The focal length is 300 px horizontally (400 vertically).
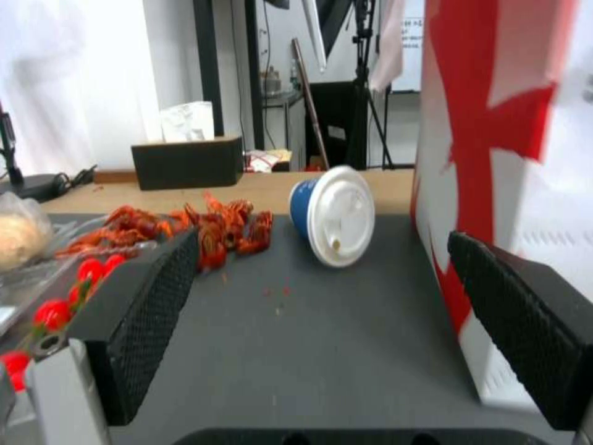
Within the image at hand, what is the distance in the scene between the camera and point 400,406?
8.46 inches

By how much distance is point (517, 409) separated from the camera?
20.5 cm

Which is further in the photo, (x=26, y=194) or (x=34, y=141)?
(x=34, y=141)

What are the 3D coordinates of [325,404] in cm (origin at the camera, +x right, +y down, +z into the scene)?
(2.1, 10.0, 22.0)

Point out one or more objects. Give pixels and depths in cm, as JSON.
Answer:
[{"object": "bag", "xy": [513, 154], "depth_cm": 17.4}]

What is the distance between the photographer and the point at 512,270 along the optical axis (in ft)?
0.298

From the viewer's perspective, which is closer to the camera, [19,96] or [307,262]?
[307,262]

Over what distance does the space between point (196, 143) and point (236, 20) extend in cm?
76.6

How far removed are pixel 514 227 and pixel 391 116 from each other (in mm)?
2679

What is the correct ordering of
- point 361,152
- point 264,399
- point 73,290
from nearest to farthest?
1. point 264,399
2. point 73,290
3. point 361,152

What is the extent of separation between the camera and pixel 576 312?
0.076 m

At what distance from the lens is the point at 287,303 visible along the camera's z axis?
32.2 cm

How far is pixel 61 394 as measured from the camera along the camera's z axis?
0.200ft

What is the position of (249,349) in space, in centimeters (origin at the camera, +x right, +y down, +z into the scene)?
(-4.2, 8.5, 26.9)

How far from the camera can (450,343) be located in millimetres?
259

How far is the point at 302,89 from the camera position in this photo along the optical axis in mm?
2467

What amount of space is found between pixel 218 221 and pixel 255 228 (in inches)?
2.21

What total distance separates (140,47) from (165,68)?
80 mm
